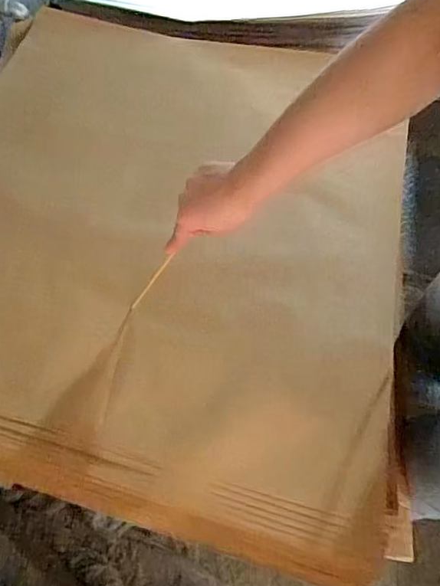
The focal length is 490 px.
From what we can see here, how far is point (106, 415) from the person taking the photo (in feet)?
1.869

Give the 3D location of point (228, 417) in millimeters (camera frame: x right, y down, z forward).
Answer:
(6, 145, 595)

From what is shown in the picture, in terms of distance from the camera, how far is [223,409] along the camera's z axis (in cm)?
59.8

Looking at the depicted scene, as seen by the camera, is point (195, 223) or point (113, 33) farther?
point (113, 33)

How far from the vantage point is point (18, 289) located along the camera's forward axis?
0.644 metres

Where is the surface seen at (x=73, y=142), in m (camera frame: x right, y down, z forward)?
(-0.251, -0.256, 0.785)

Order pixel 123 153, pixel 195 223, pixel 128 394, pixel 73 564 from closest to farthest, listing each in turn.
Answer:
pixel 195 223, pixel 128 394, pixel 123 153, pixel 73 564

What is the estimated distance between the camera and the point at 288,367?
639mm

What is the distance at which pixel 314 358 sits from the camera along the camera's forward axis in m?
0.649

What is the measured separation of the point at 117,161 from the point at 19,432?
45.4 cm

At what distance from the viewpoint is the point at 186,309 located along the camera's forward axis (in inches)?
25.12

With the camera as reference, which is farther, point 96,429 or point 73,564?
point 73,564

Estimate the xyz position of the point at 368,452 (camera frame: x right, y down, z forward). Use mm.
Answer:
(164, 180, 594)

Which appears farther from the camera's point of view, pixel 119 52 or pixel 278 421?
pixel 119 52

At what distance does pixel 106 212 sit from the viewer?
0.722 meters

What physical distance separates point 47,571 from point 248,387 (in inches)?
26.29

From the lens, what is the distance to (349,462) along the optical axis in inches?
23.10

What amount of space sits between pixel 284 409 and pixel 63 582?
2.244ft

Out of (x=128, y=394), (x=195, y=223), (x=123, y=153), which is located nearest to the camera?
(x=195, y=223)

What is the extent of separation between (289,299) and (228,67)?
47.3cm

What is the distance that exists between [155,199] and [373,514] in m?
0.501

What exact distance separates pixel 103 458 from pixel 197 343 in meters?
0.177

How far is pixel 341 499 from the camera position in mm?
564
